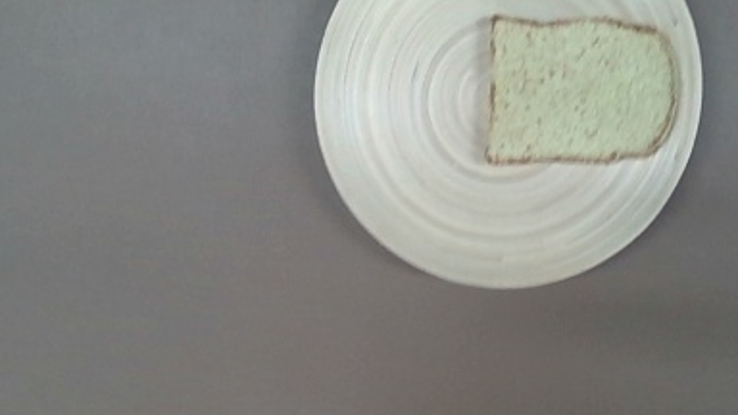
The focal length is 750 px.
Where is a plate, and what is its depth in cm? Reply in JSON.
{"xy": [404, 66], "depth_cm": 60.4}
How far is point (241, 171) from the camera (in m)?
0.650
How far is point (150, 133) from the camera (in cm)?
64.6
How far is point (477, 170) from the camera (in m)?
0.618
